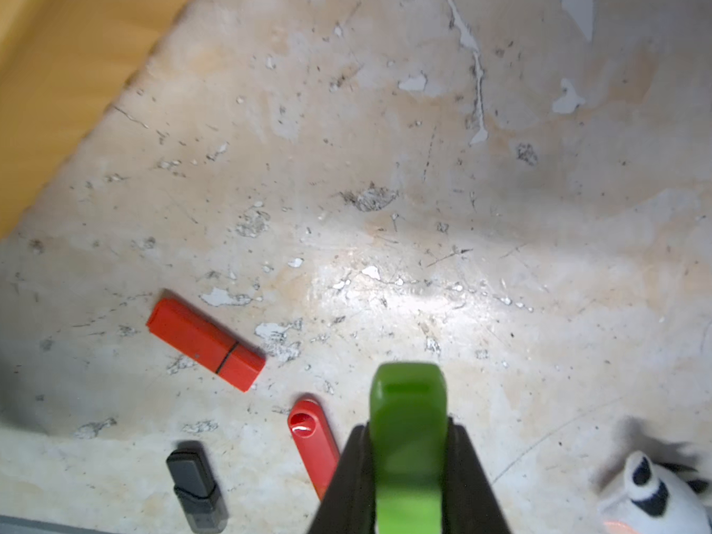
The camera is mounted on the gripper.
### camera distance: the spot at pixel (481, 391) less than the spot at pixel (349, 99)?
No

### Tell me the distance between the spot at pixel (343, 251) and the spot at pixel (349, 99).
5.8 centimeters

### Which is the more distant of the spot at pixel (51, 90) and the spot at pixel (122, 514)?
The spot at pixel (122, 514)

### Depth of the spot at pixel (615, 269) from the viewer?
14.0 centimeters

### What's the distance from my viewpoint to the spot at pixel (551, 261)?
14.3 centimeters

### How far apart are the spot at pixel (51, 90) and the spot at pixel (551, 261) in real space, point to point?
18.1 centimeters

